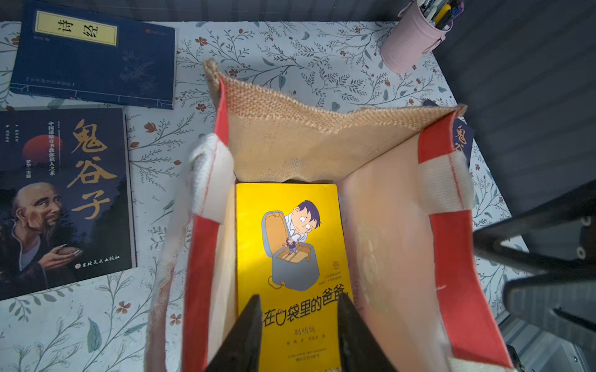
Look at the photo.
Up/down to aim the jaws at the navy book at (93, 64) (camera frame): Up
tool tip to the yellow book at (290, 206) along axis: 6.0 inches
the dark book at (64, 199) camera depth: 10.0 inches
the navy book at (93, 64) sideways correction: 11.7 inches to the left
lateral correction for the dark book at (64, 199): Left
